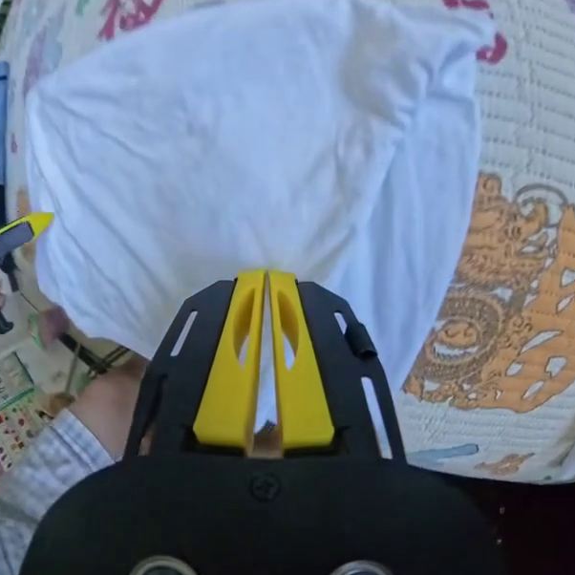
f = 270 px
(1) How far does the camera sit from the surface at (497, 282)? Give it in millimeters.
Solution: 119
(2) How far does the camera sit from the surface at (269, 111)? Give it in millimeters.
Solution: 130
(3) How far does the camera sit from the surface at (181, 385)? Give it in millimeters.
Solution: 68
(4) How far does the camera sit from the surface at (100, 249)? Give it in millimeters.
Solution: 225
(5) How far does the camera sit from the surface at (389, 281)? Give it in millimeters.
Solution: 142
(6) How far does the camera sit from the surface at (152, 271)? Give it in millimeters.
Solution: 210
